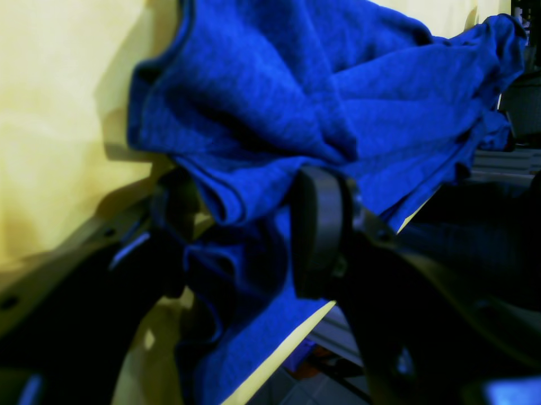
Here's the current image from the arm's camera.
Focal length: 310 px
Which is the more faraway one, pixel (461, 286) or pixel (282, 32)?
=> pixel (282, 32)
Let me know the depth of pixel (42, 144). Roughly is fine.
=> 9cm
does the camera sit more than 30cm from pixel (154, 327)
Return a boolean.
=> false
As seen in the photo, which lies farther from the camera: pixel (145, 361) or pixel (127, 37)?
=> pixel (145, 361)
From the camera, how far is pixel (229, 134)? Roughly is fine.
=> 11cm
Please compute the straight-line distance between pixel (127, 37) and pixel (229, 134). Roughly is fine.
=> 4cm
